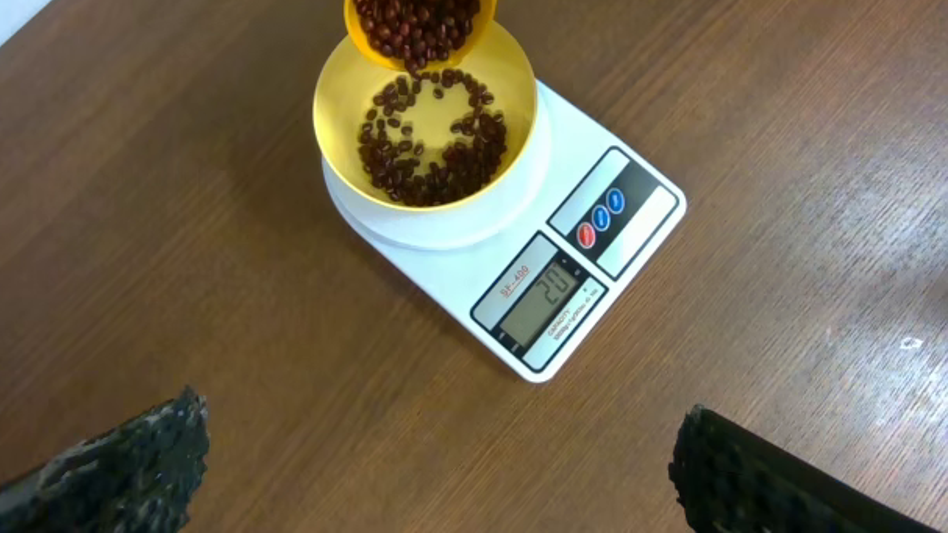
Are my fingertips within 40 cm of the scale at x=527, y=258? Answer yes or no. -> Yes.
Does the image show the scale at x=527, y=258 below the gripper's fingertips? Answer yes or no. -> No.
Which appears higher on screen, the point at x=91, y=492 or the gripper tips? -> In the shot, the gripper tips appear higher than the point at x=91, y=492.
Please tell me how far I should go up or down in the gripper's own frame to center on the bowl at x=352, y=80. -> It's 0.032 m up in the gripper's frame.
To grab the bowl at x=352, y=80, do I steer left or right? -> Left!
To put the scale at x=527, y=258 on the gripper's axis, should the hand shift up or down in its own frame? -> Move down.
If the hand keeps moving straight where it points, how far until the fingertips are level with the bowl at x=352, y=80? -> 0.239 m more.
